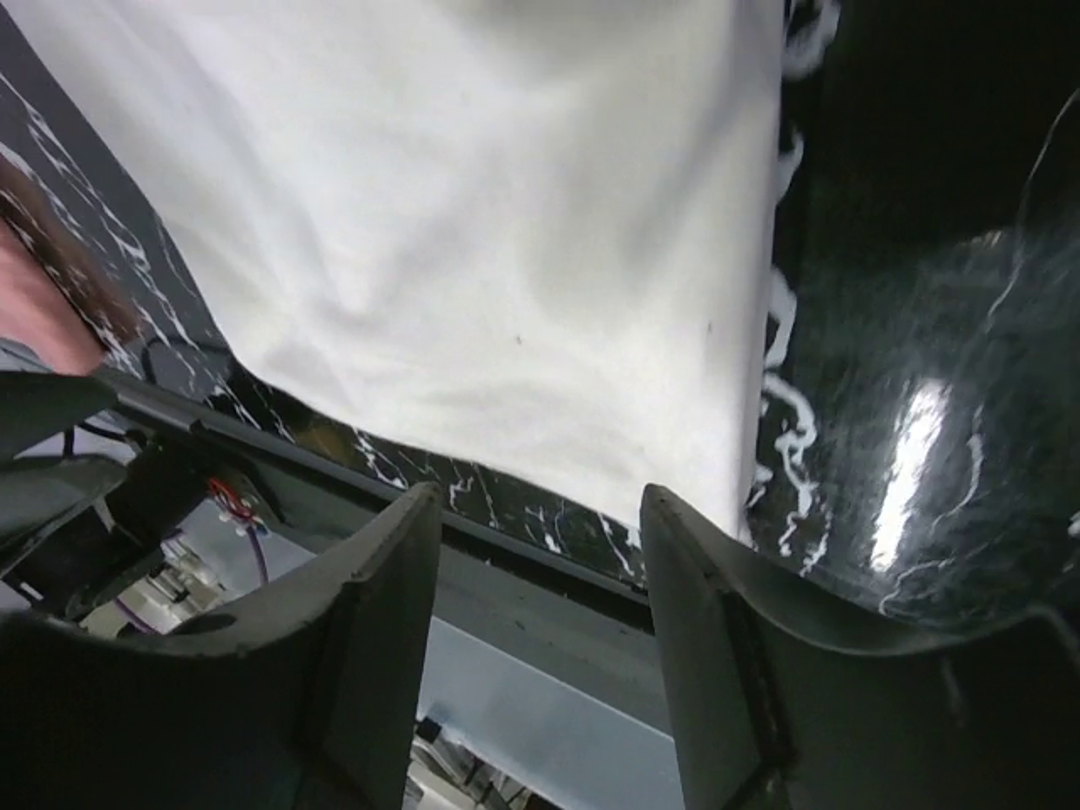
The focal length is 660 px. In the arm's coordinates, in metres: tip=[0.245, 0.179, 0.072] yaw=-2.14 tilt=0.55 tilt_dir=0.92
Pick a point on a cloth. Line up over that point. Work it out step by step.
Cloth: pixel (475, 223)
Spot straight below the gripper: (653, 343)
Gap right in the image ~ -0.056 m
Gap up in the image ~ 0.022 m
Image right, in the arm's axes = (cos(yaw), sin(yaw)) = (cos(-2.14), sin(-2.14)) = (-0.539, -0.842)
Image up, in the arm's axes = (-sin(yaw), cos(yaw)) = (0.842, -0.539)
Move = gap right * image right + gap up * image up = -0.056 * (-0.539, -0.842) + 0.022 * (0.842, -0.539) = (0.049, 0.035) m
Target = tip + move = (0.245, 0.179) + (0.049, 0.035) = (0.294, 0.214) m
Length of the move = sqrt(0.049**2 + 0.035**2) = 0.060 m
Lined up to begin with (within 0.02 m)? 0.060 >= 0.02, so no
